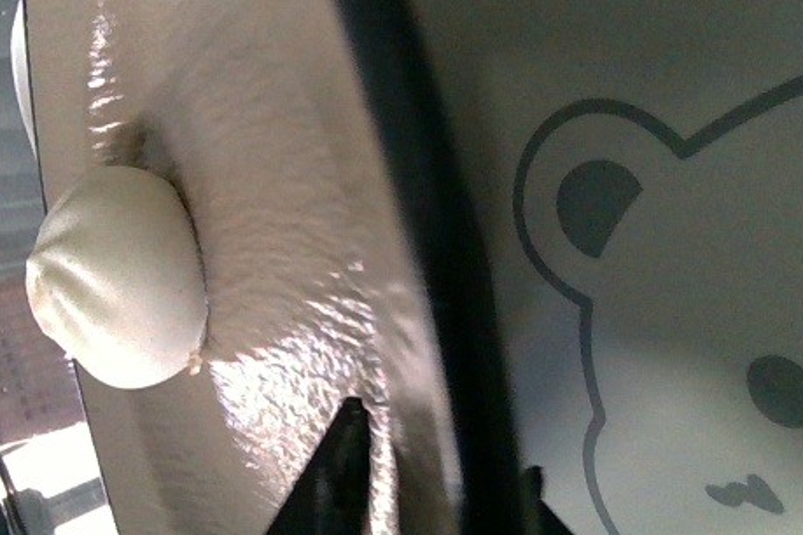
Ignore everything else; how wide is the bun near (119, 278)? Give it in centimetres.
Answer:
roughly 3.9 centimetres
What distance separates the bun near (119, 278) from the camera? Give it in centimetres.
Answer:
roughly 15.1 centimetres
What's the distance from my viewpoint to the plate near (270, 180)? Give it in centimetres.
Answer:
roughly 12.7 centimetres
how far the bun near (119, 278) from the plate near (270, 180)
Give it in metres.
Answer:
roughly 0.046 metres
